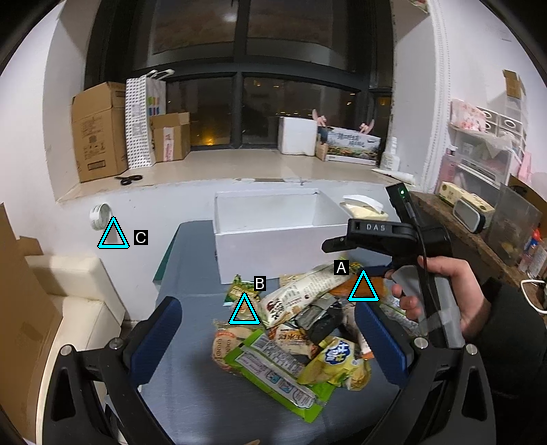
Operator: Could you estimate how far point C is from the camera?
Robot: 0.58 m
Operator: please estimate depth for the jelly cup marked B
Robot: 0.33 m
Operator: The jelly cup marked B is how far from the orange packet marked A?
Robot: 0.23 m
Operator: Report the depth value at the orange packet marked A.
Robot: 0.38 m
